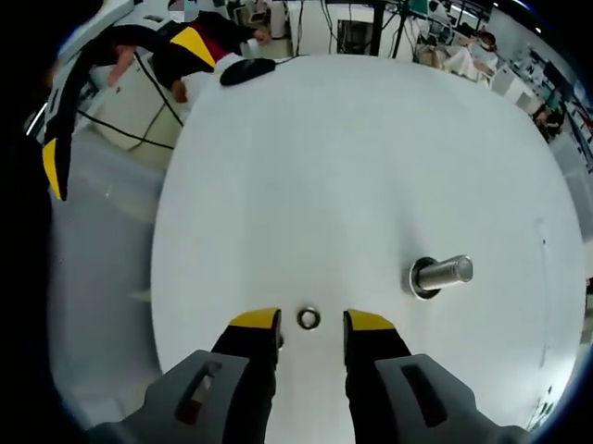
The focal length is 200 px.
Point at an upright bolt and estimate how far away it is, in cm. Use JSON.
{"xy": [442, 275], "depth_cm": 10.0}
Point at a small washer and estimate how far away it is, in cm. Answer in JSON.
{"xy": [309, 318], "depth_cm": 14.5}
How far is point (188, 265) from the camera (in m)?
0.166
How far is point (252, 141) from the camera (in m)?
0.214
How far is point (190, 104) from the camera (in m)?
0.714
